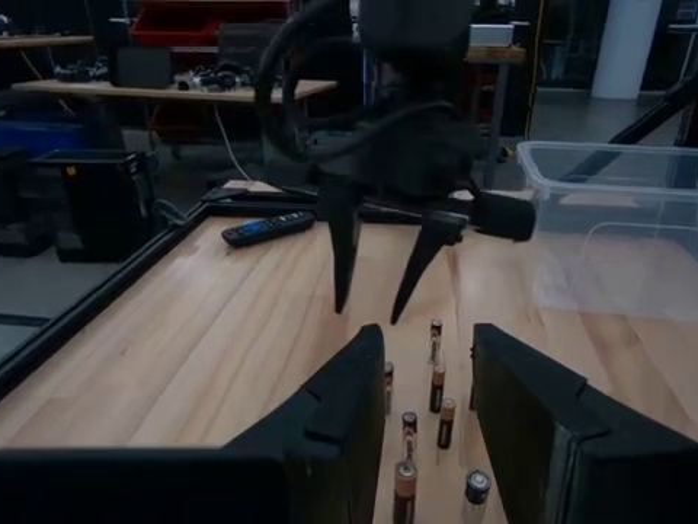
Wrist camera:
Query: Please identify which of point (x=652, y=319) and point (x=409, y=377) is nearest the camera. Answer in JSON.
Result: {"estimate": "point (x=409, y=377)"}
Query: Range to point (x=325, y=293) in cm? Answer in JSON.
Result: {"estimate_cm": 55.5}
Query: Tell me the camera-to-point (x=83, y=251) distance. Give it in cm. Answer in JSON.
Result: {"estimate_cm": 248.8}
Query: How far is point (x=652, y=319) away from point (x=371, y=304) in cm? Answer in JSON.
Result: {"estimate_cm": 30.9}
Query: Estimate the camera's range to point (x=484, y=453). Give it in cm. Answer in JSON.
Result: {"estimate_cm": 34.5}
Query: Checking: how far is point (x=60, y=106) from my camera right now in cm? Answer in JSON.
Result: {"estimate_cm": 321.2}
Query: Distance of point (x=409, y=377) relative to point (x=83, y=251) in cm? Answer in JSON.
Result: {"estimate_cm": 250.5}
